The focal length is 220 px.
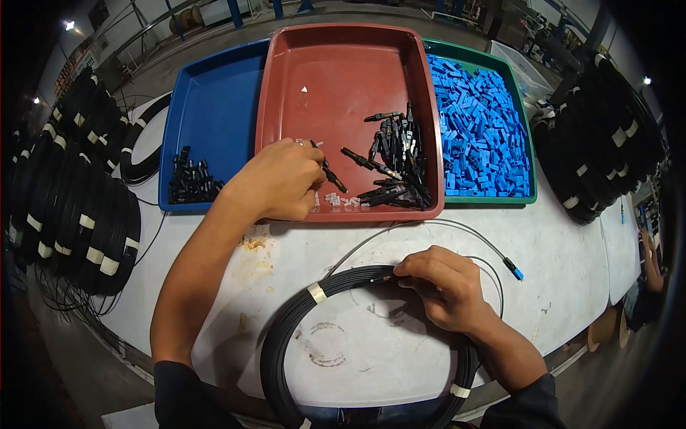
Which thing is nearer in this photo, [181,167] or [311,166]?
[311,166]

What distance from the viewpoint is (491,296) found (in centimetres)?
27.0

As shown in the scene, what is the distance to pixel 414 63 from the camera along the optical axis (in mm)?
320

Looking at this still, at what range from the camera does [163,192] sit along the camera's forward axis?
31.3 centimetres

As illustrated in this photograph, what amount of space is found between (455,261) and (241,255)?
289 millimetres

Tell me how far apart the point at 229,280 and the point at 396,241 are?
0.26 metres

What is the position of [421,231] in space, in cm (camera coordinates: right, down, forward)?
(12.3, 2.3, 31.8)

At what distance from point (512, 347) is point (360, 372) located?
0.677ft

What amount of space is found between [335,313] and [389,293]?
0.08m

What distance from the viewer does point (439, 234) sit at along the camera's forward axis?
0.32 metres

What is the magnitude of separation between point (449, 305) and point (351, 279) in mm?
118

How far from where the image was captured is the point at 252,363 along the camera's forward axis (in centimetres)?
24.5

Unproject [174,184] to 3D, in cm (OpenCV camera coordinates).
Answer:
(-31.9, -6.2, 32.8)

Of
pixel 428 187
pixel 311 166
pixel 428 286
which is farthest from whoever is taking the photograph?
pixel 428 187

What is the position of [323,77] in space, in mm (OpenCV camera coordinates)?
(-32, -243, 329)

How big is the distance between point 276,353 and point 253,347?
0.181ft

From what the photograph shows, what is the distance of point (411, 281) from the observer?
22.8 centimetres

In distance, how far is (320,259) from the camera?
306mm

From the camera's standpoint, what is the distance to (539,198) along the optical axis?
1.067ft

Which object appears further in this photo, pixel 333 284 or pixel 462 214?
pixel 462 214

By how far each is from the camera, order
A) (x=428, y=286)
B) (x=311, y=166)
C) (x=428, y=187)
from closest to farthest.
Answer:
(x=428, y=286) → (x=311, y=166) → (x=428, y=187)

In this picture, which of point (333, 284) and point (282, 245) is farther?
point (282, 245)

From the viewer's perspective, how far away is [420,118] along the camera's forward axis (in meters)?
0.32
